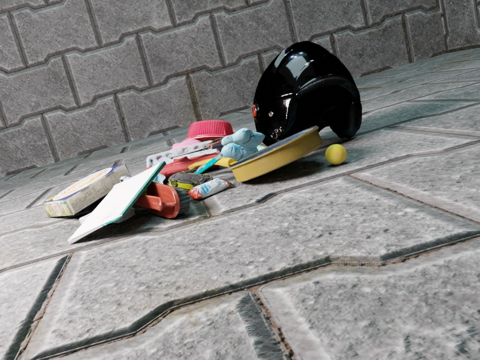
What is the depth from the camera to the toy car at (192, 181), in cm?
101.0
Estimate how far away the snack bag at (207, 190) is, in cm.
94.4
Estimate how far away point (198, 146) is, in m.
1.331
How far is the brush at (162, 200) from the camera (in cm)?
86.8
